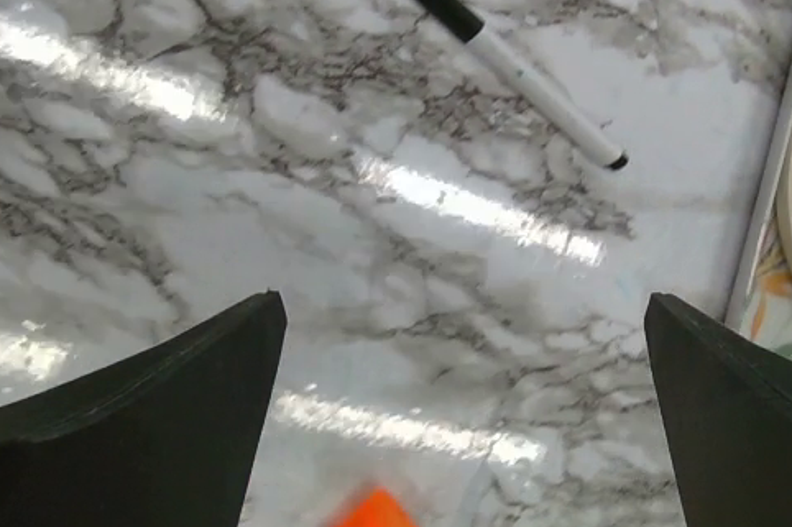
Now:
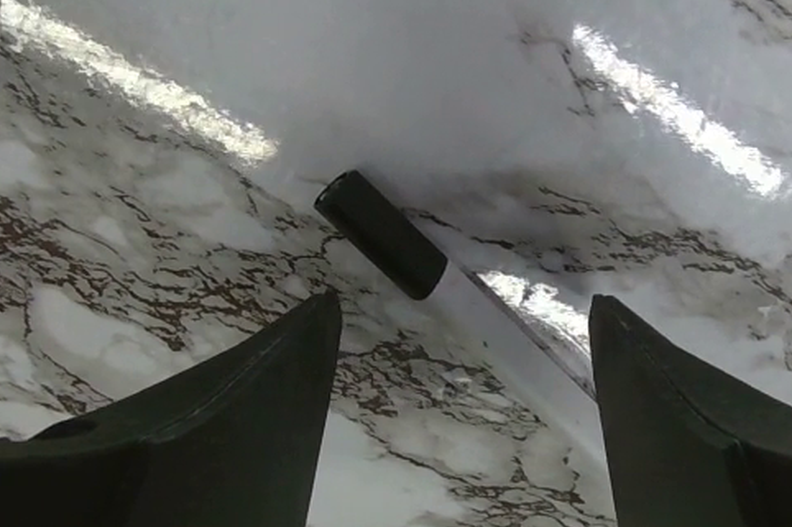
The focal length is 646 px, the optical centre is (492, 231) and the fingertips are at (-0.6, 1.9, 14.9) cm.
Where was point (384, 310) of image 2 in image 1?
[453, 64]
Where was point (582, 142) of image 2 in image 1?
out of view
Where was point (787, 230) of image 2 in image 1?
out of view
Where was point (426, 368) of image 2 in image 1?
[482, 101]
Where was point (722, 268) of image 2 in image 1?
[611, 14]
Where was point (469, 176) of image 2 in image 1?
out of view
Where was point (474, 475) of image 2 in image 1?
[523, 181]
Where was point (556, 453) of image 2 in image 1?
[564, 155]
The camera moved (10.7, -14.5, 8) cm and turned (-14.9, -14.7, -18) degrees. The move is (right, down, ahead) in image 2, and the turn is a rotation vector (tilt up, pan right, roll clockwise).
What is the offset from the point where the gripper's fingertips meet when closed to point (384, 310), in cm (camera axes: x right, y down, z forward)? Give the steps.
Match in image 1: (453, 64)
Lens distortion: small
Corrected for the turn = (453, 64) rotated by (14.9, 14.7, 18) degrees = (715, -116)
Parallax in y = -116 − 310 = -426 px
Pixels from centre = -116 − 231 = -347 px
Depth = (focal length × move down − pixels from centre × move ahead) / parallax = (646 × (-14.5) − (-347) × 8) / (-426) = (-9367 − (-2776)) / (-426) = -6591 / (-426) = 15.5 cm
Right of the camera = (x − centre x) × depth / focal length = (384 − 492) × 15.5 / 646 = -2.6 cm
Down from the camera = (y − centre y) × depth / focal length = (310 − 231) × 15.5 / 646 = 1.9 cm
Offset = (right, down, depth) − fingertips = (-2.6, 1.9, 15.5) − (-0.6, 1.9, 14.9) = (-2.0, 0.0, 0.6) cm
Between the fingers? yes
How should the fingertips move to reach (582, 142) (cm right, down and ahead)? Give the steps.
Match in image 1: out of view, so can't triangulate
Estimated depth ≈ 14.1 cm
Right of the camera = (x − centre x) × depth / focal length = (582 − 492) × 14.1 / 646 = 2.0 cm
Down from the camera = (y − centre y) × depth / focal length = (142 − 231) × 14.1 / 646 = -1.9 cm
Offset = (right, down, depth) − fingertips = (2.0, -1.9, 14.1) − (-0.6, 1.9, 14.9) = (2.6, -3.8, -0.8) cm
Between the fingers? no
